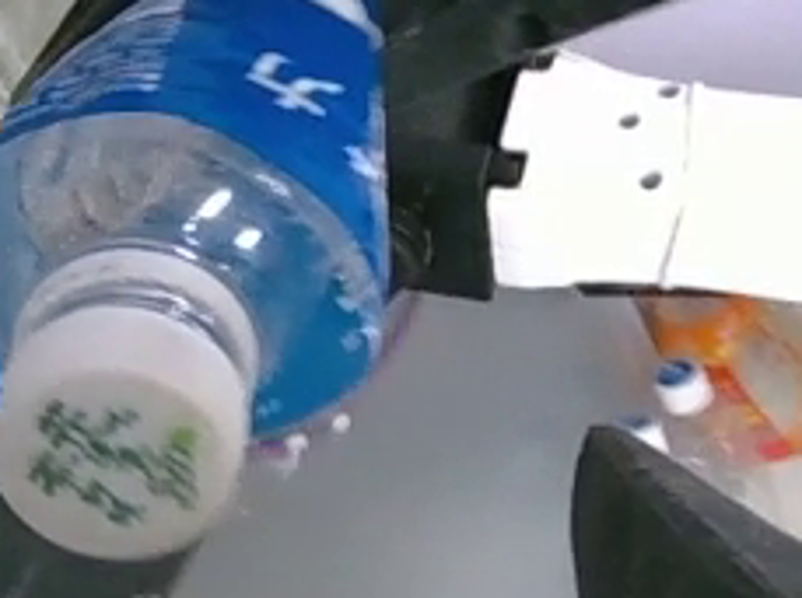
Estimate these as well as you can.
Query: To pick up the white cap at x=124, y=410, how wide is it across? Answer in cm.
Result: 3cm
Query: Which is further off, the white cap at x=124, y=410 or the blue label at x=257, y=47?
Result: The blue label is more distant.
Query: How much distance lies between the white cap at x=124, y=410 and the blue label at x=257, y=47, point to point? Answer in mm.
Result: I get 62mm.
